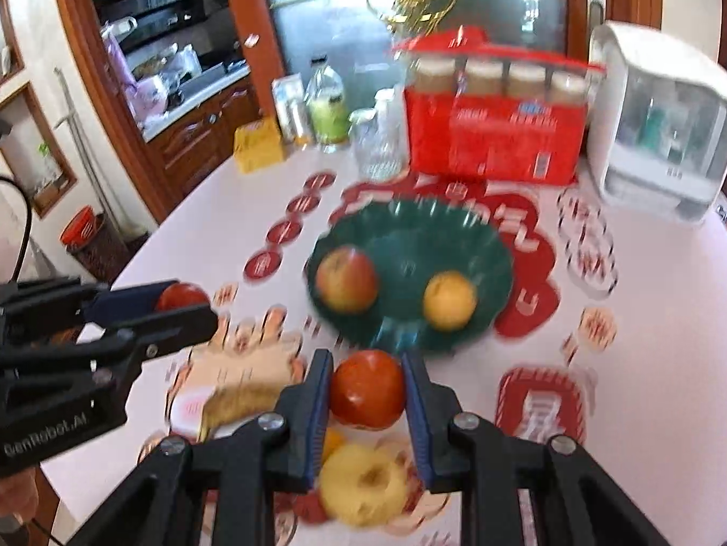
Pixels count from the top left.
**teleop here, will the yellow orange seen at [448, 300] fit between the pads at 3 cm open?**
no

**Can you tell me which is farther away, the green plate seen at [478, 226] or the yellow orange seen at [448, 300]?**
Farther: the green plate

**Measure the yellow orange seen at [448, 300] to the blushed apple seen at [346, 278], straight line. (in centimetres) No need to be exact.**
It comes to 10 cm.

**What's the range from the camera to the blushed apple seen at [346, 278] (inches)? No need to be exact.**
13 in from the camera.

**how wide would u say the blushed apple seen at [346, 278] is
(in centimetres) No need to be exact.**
Something like 7 cm.

